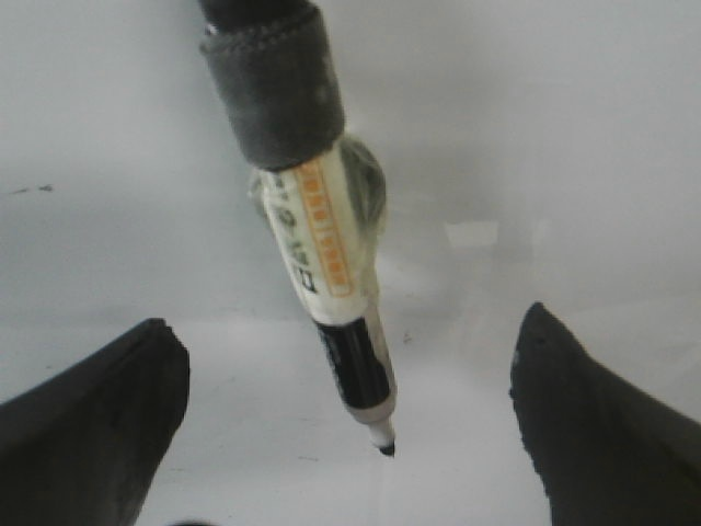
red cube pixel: Red cube not visible.
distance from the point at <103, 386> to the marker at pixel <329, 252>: 4.4 cm.
